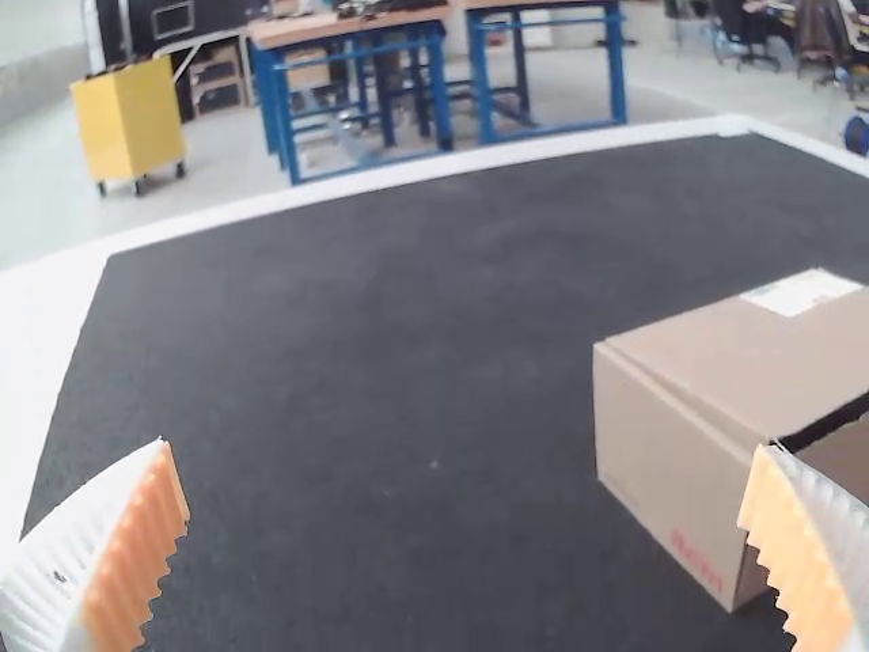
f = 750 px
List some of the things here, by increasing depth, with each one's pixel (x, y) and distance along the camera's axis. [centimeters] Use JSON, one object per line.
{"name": "brown cardboard box", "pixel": [683, 402], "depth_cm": 31.8}
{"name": "blue metal workbench", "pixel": [280, 46], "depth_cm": 273.5}
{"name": "yellow rolling cabinet", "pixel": [129, 120], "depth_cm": 393.6}
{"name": "black office chair", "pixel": [740, 34], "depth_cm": 554.0}
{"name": "brown cardboard box", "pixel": [227, 52], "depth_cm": 603.7}

